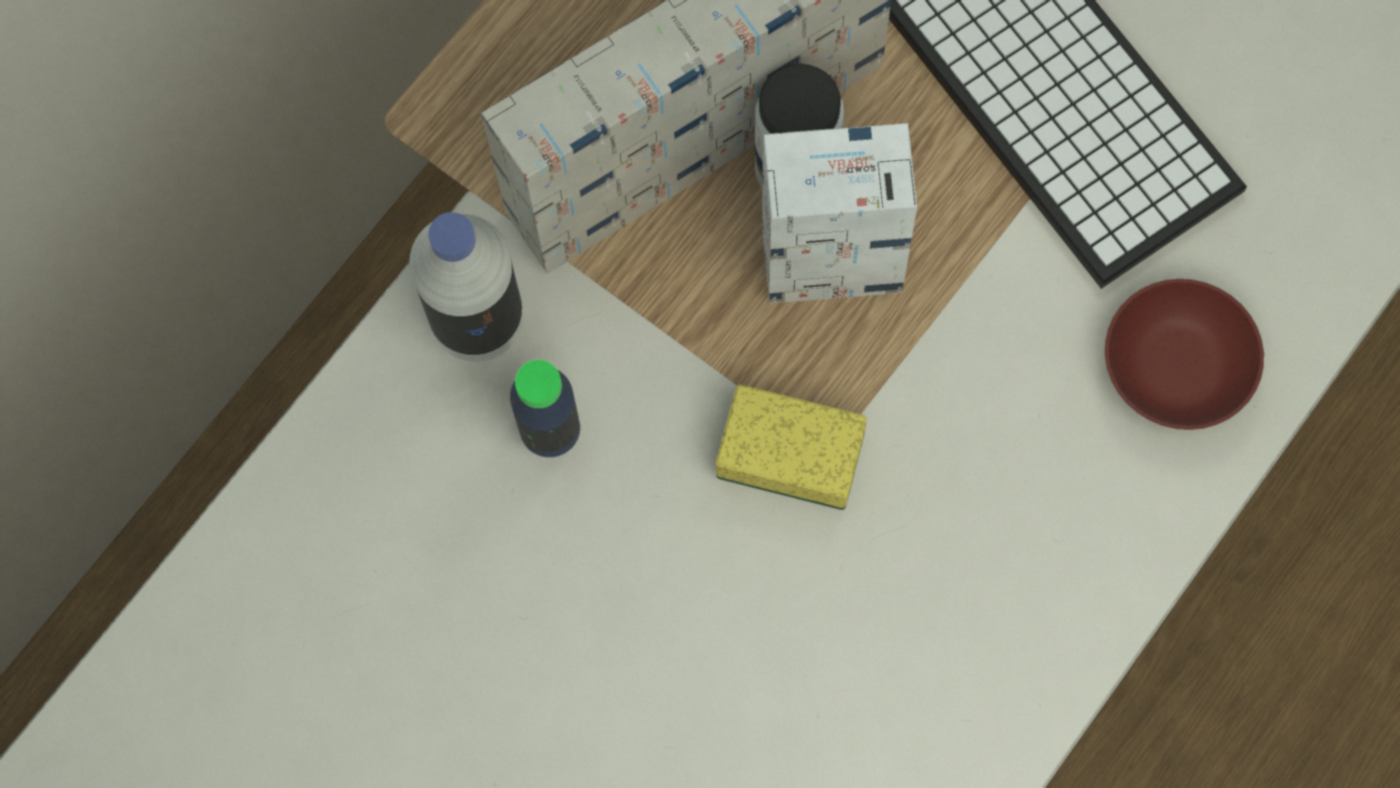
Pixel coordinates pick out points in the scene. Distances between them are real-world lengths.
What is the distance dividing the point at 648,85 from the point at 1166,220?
40.4 centimetres

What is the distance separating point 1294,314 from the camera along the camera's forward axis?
6.022 feet

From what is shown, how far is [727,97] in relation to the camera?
176.5cm

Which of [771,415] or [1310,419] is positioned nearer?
[771,415]

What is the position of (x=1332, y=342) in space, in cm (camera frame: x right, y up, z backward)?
(44.9, 3.7, -182.9)

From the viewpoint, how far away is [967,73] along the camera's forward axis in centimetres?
187.5

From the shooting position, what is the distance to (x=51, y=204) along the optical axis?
83.88 inches

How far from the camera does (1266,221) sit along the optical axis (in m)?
1.857

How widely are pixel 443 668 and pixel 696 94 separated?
0.429 metres

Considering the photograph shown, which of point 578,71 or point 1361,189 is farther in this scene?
point 1361,189

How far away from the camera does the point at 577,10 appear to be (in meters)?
1.914

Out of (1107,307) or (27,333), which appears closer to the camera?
(1107,307)

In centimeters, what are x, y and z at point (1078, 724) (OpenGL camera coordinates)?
(25.7, -22.5, -175.2)

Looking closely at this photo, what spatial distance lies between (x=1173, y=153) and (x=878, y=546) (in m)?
0.359

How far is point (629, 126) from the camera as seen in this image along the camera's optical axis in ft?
5.595

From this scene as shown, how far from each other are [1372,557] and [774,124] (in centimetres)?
119.4

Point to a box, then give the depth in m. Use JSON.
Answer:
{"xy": [837, 212], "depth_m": 1.681}

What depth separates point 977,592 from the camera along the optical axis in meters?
1.780
